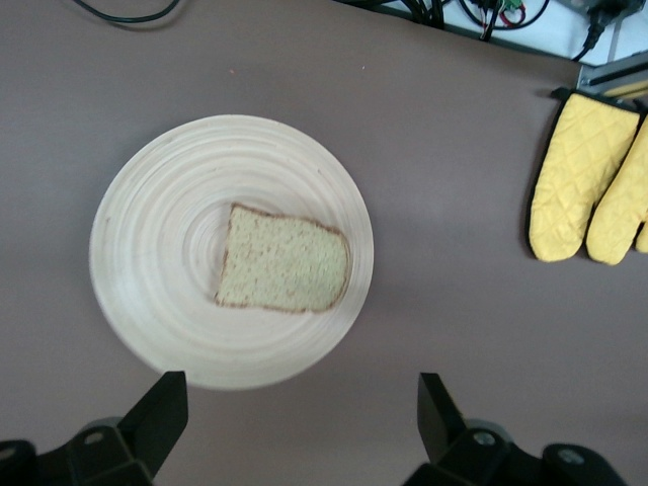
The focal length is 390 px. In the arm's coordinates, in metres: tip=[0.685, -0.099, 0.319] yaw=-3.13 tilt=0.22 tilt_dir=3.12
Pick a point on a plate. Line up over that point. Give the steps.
Plate: pixel (163, 213)
Going straight down, the gripper lands at: (261, 278)
Gap right in the picture ≈ -0.104 m
Gap up in the picture ≈ 0.077 m
Picture right, in the arm's axes = (cos(yaw), sin(yaw)) = (cos(-3.13), sin(-3.13)) = (-1.000, -0.012)
Picture up, in the arm's axes = (-sin(yaw), cos(yaw)) = (0.012, -1.000)
Move = gap right · picture right + gap up · picture up = -0.104 · (-1.000, -0.012) + 0.077 · (0.012, -1.000) = (0.105, -0.076) m
Goal = tip + move = (0.685, -0.099) + (0.105, -0.076) = (0.790, -0.175) m
Distance to move = √(0.105² + (-0.076)²) = 0.130 m
Lined up already (within 0.02 m)? 0.130 ≥ 0.02, so no
